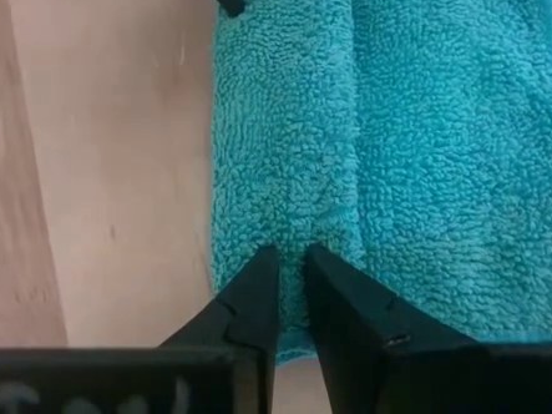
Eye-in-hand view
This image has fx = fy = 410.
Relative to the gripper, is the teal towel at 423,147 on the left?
Nope.

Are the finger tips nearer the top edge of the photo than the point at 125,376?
Yep.

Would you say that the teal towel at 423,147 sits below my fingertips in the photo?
Nope.

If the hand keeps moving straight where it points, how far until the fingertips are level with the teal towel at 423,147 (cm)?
2.6 cm.

